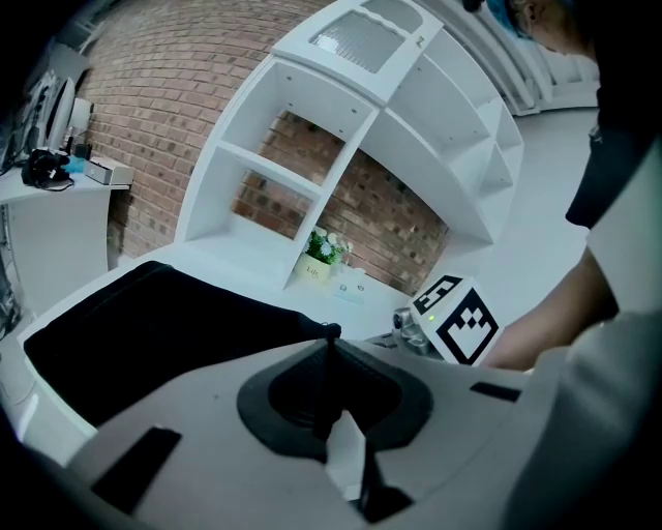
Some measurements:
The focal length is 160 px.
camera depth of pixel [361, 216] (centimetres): 66.5
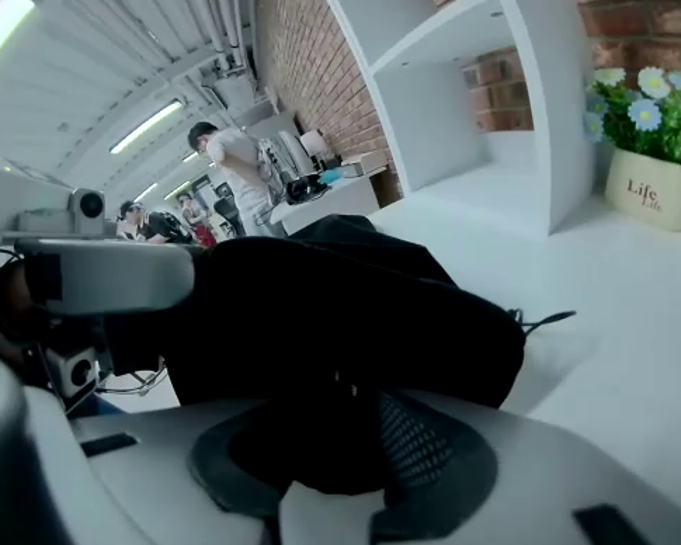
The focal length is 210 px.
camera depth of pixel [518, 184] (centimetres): 26.8
